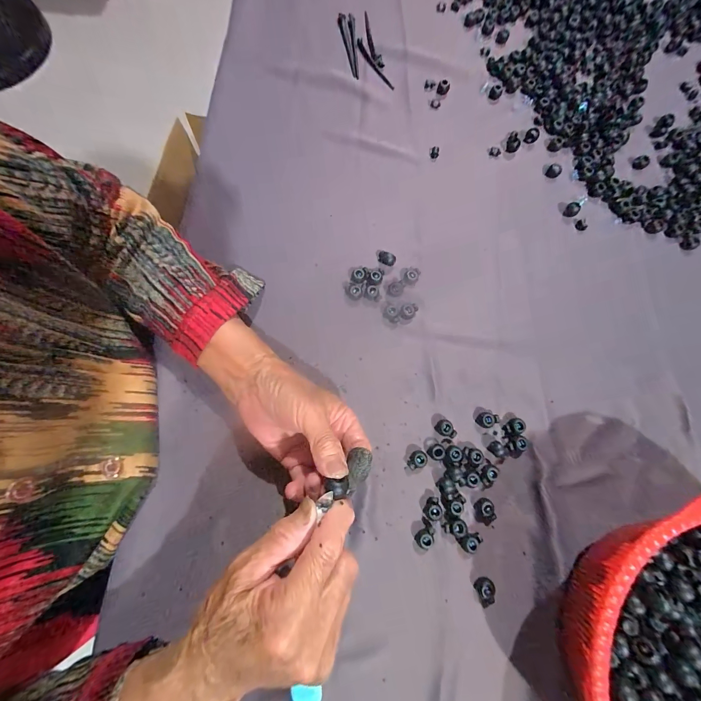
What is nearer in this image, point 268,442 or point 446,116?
point 268,442

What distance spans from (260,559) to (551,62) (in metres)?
0.64

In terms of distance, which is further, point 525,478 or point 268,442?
point 525,478

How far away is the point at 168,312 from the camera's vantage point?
0.27 meters

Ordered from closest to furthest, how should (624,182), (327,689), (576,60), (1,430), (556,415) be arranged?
(1,430) → (327,689) → (556,415) → (624,182) → (576,60)

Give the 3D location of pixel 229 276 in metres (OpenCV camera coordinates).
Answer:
(-0.112, -0.069, 0.296)

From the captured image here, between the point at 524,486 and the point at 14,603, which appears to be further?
the point at 524,486

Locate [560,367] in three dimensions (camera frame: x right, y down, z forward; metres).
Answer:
(0.219, 0.018, 0.331)

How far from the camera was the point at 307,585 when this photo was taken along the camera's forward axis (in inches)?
6.89

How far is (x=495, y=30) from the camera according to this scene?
0.44 meters

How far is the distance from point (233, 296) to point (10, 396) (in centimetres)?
15.8

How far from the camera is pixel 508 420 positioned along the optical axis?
31.4cm

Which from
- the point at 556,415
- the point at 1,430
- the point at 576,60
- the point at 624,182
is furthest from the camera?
the point at 576,60

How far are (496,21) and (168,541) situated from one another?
0.75 meters

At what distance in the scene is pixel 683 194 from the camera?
14.92 inches

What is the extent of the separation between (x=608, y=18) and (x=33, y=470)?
80.9cm

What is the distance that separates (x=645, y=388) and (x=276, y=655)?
15.66 inches

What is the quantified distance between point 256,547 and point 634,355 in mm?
403

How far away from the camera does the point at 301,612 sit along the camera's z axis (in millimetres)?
169

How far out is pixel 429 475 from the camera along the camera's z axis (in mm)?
303

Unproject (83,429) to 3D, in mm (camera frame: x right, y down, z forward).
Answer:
(-206, 61, 245)

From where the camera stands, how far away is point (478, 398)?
32.1 centimetres

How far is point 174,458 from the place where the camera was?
299 millimetres
